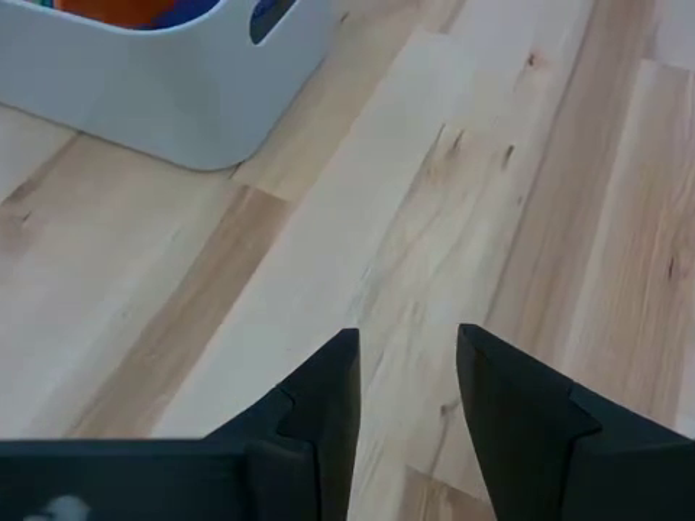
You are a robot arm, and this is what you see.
Question: is the gripper right of the basket near (x=157, y=100)
(Y/N)
Answer: Y

Question: Along the approach axis only, how far from the fingertips to the basket near (x=157, y=100)? Report lengths in inches. Roughly is fine. Tell me briefly.
Answer: Approximately 4 in.

Question: Which way, up or down in its own camera frame, should the end effector shift to point directly at the basket near (x=157, y=100)? Tell me briefly.
Answer: Nudge it up.

